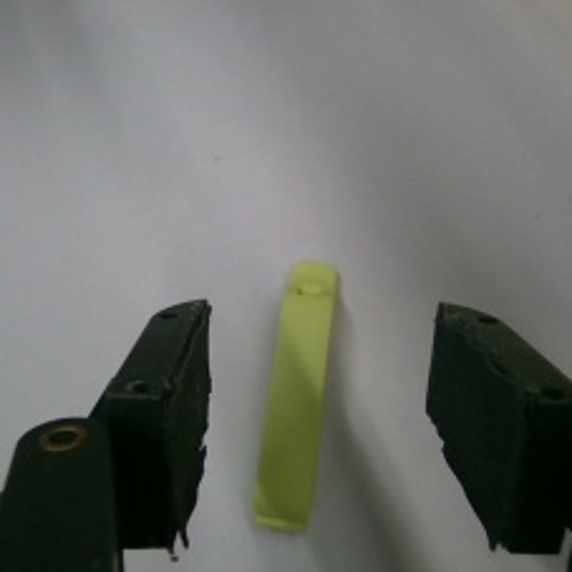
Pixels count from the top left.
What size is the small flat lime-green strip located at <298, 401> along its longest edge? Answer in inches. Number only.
2.6

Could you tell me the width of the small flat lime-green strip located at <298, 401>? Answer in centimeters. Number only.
1.3

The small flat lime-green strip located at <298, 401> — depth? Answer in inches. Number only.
5.2

